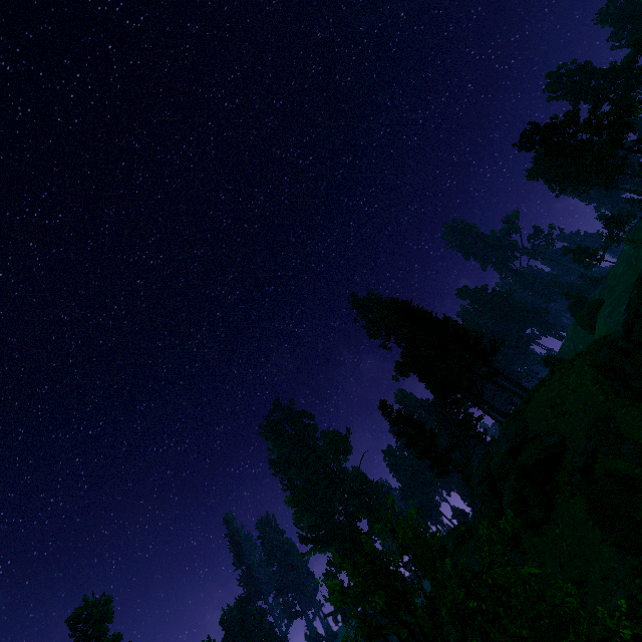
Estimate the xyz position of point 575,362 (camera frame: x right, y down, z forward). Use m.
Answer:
(17.54, 2.87, 22.14)

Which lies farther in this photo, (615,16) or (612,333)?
(615,16)

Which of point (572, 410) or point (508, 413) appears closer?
point (572, 410)

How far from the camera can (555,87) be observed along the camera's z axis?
73.7 m

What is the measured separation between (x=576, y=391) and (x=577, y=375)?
1241 millimetres

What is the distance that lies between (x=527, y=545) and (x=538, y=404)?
10705 mm

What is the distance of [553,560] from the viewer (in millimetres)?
20781

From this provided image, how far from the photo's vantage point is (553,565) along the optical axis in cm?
2083

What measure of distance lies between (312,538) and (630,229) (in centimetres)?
10594

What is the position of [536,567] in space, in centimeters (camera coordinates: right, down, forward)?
(1545, 1768, 2305)

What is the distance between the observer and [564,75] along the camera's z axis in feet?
236

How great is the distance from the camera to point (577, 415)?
65.1 feet

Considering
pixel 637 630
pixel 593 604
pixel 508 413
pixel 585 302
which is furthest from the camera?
pixel 585 302

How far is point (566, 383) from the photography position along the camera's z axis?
21547 millimetres

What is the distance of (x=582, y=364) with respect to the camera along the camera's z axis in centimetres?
2159

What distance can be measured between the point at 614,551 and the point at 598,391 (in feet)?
27.0

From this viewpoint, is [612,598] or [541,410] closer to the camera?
[612,598]

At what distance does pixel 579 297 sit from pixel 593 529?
226 ft

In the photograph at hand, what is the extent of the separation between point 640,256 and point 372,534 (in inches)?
3020

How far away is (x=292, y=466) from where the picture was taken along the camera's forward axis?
76.3m

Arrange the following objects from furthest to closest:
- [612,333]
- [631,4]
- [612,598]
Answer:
1. [631,4]
2. [612,333]
3. [612,598]

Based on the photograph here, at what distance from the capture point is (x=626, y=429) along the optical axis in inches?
675

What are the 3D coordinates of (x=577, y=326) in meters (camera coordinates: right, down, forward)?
(54.44, 1.17, 68.19)
